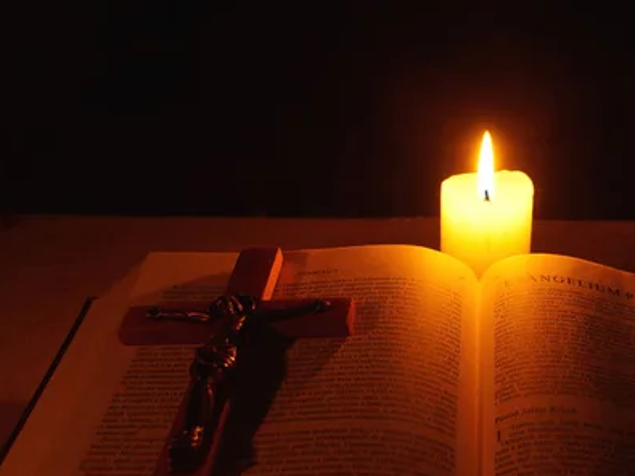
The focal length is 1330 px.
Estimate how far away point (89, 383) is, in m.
0.582
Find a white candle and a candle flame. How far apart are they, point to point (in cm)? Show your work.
White candle: pixel (486, 213), depth ≈ 63.6 cm
Candle flame: pixel (486, 169), depth ≈ 64.8 cm
Gap in the image plane ≈ 2.2 cm
Depth gap = 64.8 − 63.6 = 1.2 cm
Distance = √(gap in the image plane² + depth gap²) = √(2.2² + 1.2²) = 2.5 cm
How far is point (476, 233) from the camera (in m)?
0.639
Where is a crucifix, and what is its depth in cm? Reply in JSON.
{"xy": [203, 415], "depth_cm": 54.5}
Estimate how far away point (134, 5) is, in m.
0.855
